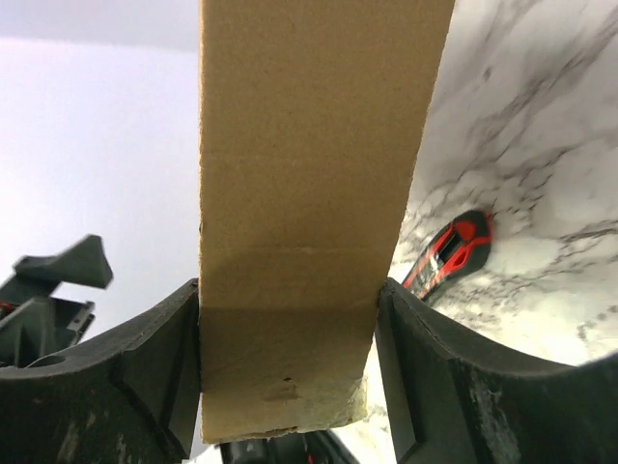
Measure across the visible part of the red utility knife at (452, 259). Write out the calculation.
Actual span ≈ 3.7 cm
Edge pixels: (435, 237), (465, 275)
Apparent span = √((465 - 435)² + (275 - 237)²) = 48 px
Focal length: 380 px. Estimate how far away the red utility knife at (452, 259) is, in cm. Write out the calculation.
Depth = focal length · actual span / apparent span = 380 · 3.7 / 48 = 29.3 cm
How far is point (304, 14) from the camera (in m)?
0.081
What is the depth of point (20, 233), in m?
0.748
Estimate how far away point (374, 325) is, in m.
0.131
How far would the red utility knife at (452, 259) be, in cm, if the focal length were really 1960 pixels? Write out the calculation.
Depth = focal length · actual span / apparent span = 1960 · 3.7 / 48 = 151.1 cm
